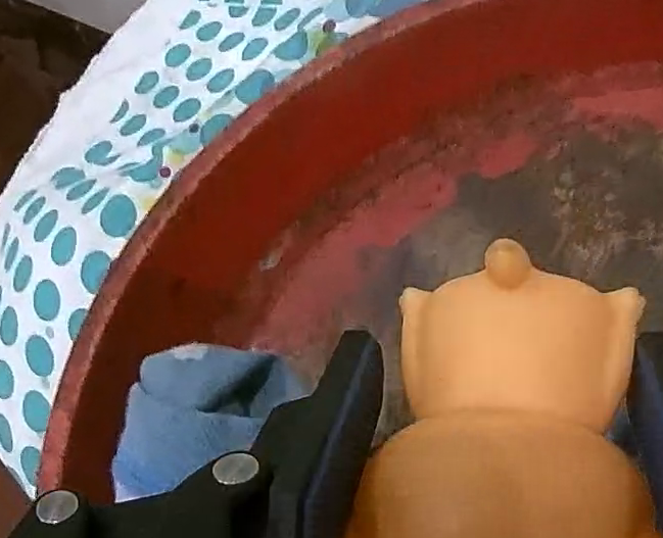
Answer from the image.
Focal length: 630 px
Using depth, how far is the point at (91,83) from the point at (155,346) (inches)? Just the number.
16.4
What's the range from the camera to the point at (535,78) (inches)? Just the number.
7.5
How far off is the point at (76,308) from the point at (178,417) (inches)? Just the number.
10.3
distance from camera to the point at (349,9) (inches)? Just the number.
13.0
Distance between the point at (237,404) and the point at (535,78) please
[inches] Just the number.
5.4
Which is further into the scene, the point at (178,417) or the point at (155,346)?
point at (155,346)
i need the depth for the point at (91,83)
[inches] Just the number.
20.0
